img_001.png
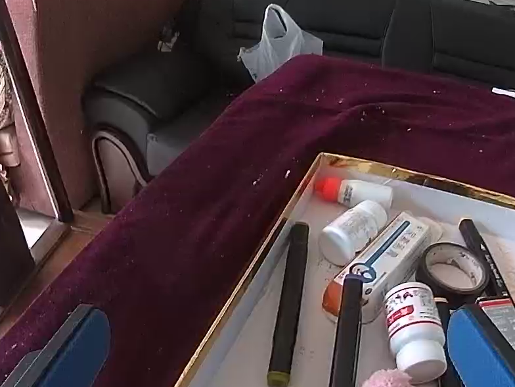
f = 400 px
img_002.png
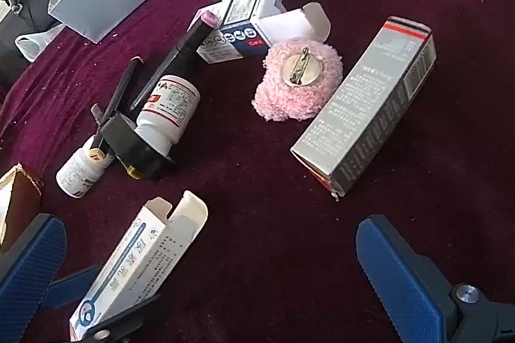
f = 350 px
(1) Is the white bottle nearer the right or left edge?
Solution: left
